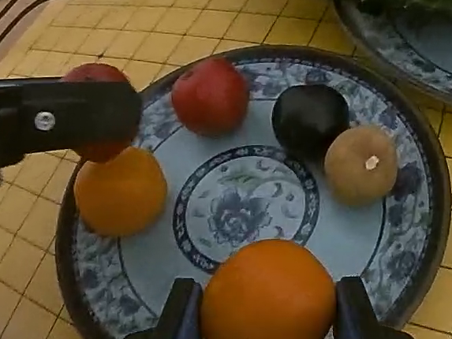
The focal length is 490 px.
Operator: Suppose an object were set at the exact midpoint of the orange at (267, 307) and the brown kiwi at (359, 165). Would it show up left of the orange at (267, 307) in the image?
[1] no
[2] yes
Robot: 1
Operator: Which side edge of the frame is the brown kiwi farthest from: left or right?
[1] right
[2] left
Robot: 2
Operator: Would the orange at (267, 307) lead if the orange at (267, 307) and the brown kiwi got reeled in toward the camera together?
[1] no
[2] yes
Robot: 2
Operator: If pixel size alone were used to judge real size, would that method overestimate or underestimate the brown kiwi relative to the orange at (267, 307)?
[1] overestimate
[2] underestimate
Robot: 2
